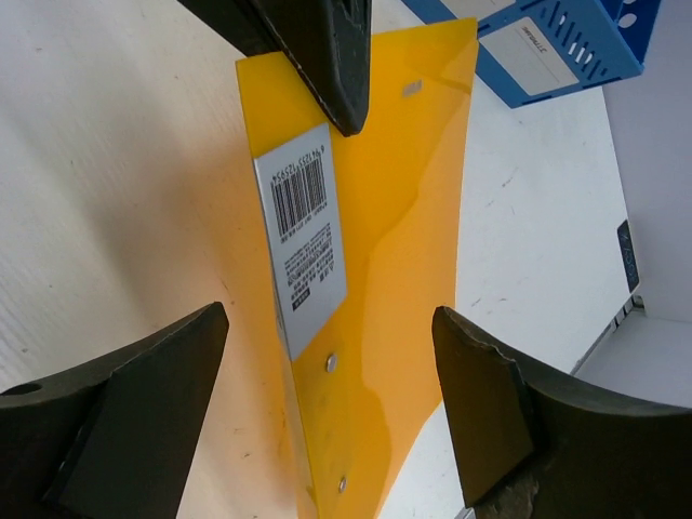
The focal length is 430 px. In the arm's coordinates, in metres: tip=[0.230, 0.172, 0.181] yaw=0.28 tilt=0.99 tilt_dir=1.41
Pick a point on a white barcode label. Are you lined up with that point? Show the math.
White barcode label: at (294, 173)
Going straight down, the gripper lands at: (311, 309)
Offset right in the picture ~ -0.015 m
Offset up in the picture ~ 0.046 m
Picture right, in the arm's axes = (cos(yaw), sin(yaw)) = (cos(0.28), sin(0.28)) = (0.961, 0.276)
Picture up, in the arm's axes = (-sin(yaw), cos(yaw)) = (-0.276, 0.961)
Move = offset right * picture right + offset up * picture up = -0.015 * (0.961, 0.276) + 0.046 * (-0.276, 0.961) = (-0.027, 0.040) m
Target = tip + move = (0.230, 0.172) + (-0.027, 0.040) = (0.203, 0.212) m
Distance to move = sqrt((-0.027)**2 + 0.040**2) = 0.048 m
Lined up (within 0.02 m)? 0.048 >= 0.02, so no
